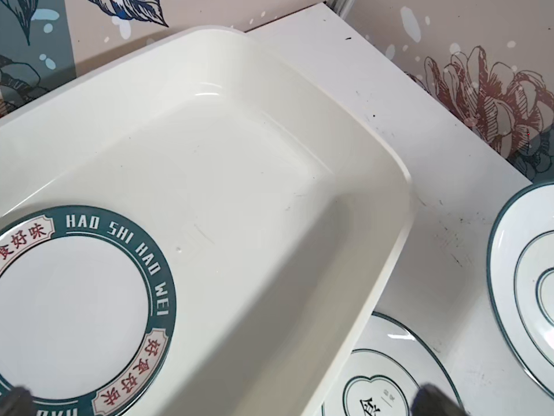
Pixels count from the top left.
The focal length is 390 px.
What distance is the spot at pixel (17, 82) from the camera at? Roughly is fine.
38 centimetres.
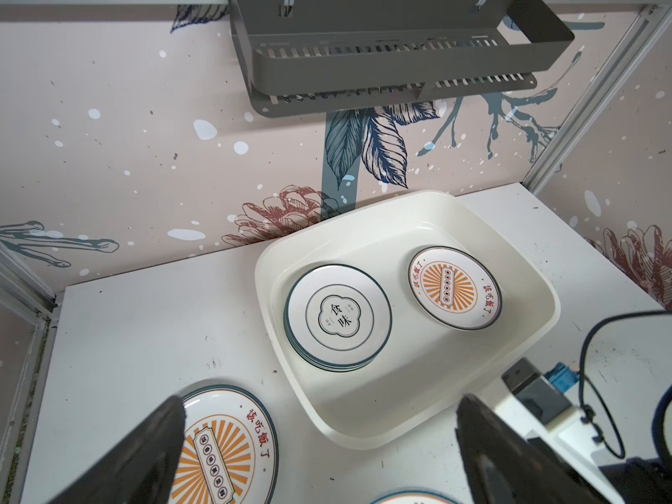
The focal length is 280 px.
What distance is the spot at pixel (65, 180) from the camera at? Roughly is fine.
38 centimetres.
